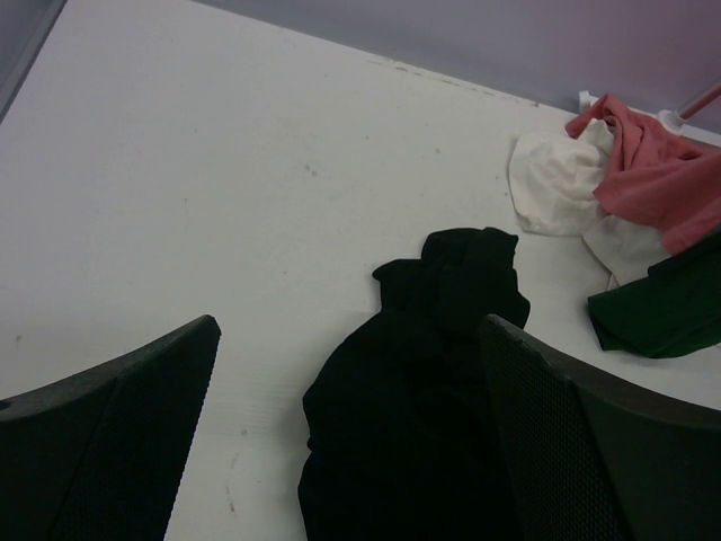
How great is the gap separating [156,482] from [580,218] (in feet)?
2.01

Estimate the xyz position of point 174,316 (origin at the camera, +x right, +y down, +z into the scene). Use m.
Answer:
(-0.174, 0.038, 0.392)

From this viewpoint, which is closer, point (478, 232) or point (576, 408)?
point (576, 408)

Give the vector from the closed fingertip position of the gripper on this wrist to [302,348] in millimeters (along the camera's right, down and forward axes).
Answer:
(-53, 46, 265)

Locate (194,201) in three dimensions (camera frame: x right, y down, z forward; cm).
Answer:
(-17.8, -7.5, 44.8)

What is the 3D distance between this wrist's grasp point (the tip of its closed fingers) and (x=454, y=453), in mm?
220

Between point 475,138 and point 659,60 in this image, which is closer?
point 475,138

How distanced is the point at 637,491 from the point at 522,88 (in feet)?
2.56

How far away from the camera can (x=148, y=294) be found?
1.289ft

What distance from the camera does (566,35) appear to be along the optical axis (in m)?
0.65

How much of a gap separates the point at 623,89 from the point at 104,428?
874 mm

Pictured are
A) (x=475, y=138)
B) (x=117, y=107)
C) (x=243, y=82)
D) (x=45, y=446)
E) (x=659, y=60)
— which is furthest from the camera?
(x=659, y=60)

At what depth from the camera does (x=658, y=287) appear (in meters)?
0.47

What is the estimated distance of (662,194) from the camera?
1.565ft

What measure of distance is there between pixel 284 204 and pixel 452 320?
0.22 metres

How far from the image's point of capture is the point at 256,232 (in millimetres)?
454

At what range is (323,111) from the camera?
55.9 centimetres

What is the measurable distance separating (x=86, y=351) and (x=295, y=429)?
0.608 ft

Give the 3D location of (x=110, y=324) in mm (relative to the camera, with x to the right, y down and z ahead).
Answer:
(-220, 43, 373)

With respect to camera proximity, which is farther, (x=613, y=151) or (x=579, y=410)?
(x=613, y=151)

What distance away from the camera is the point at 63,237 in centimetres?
39.3

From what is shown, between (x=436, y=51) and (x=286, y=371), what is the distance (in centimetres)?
54.5

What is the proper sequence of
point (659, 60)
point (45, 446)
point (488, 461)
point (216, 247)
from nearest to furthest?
1. point (45, 446)
2. point (488, 461)
3. point (216, 247)
4. point (659, 60)

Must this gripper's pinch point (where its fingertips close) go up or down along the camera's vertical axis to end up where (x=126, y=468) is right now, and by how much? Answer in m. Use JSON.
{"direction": "down", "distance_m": 0.019}

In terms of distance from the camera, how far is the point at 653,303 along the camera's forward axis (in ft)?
1.55

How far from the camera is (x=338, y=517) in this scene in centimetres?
31.0

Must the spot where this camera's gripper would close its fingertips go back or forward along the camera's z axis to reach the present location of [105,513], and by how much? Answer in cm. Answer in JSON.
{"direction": "back", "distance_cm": 5.8}
